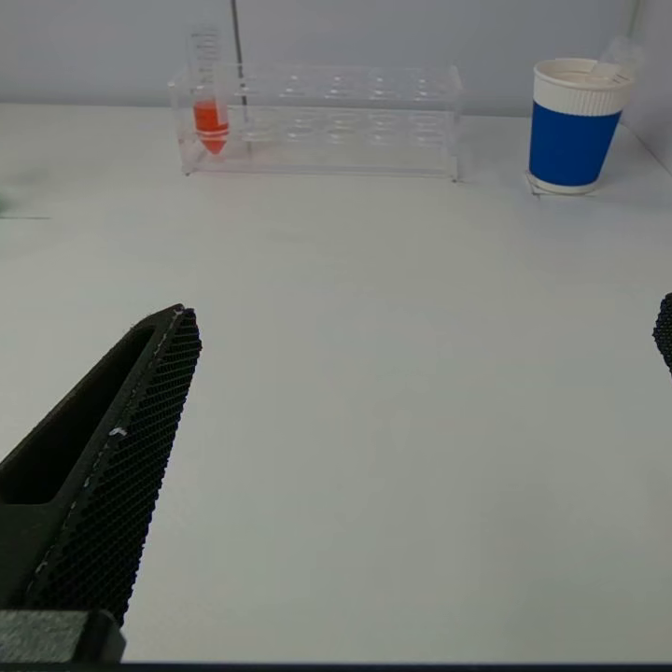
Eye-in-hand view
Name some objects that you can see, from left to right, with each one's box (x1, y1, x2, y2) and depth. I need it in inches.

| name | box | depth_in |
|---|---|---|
| clear plastic tube rack | [170, 61, 461, 180] | 22.8 |
| tube with red liquid | [189, 25, 229, 155] | 19.9 |
| blue and white paper cup | [528, 59, 634, 194] | 18.0 |

